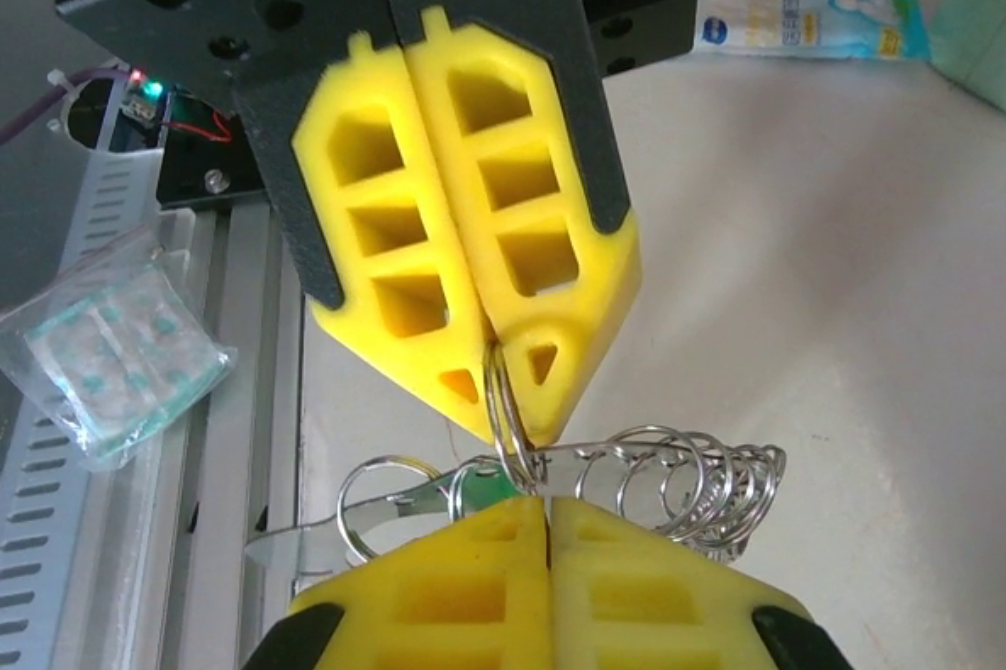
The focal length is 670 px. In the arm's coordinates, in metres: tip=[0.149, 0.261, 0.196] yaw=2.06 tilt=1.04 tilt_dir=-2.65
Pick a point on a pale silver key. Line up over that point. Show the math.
Pale silver key: pixel (285, 540)
Spot straight below the gripper: (549, 650)
Offset right in the picture ~ -0.109 m
Offset up in the picture ~ 0.040 m
Picture right, in the arm's axes = (cos(yaw), sin(yaw)) = (cos(2.06), sin(2.06)) = (-0.470, 0.883)
Picture up, in the arm's axes = (-sin(yaw), cos(yaw)) = (-0.883, -0.470)
Move = offset right * picture right + offset up * picture up = -0.109 * (-0.470, 0.883) + 0.040 * (-0.883, -0.470) = (0.016, -0.115) m
Target = tip + move = (0.149, 0.261) + (0.016, -0.115) = (0.165, 0.146) m
Length of the move = sqrt(0.016**2 + (-0.115)**2) = 0.116 m
Already lined up (within 0.02 m)? 0.116 >= 0.02, so no
